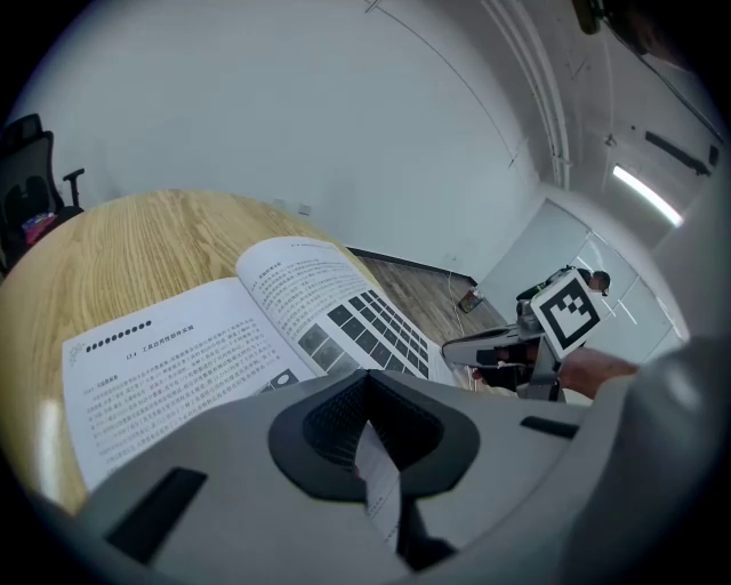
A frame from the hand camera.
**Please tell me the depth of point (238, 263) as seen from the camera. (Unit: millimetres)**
around 169 mm

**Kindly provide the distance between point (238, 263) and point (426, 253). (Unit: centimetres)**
around 254.6 cm

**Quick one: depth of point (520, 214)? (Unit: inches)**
around 105.2 in

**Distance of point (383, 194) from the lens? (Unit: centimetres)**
around 156.1 cm

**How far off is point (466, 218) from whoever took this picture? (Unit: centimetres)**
around 222.3 cm

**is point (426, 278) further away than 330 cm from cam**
nope

